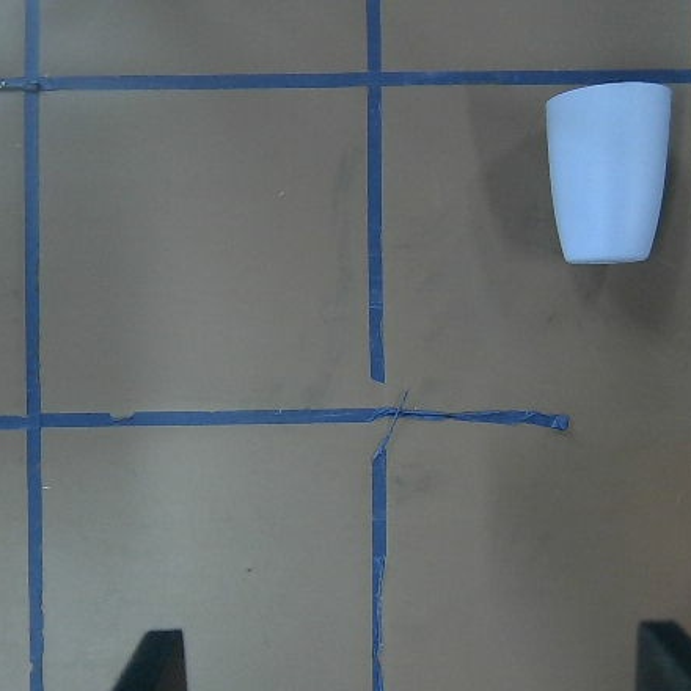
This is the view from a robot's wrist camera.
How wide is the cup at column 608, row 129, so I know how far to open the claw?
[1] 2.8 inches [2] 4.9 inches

[1] 2.8 inches

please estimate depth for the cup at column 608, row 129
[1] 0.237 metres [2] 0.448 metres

[2] 0.448 metres

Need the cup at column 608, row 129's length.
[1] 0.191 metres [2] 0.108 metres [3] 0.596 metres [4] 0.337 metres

[2] 0.108 metres

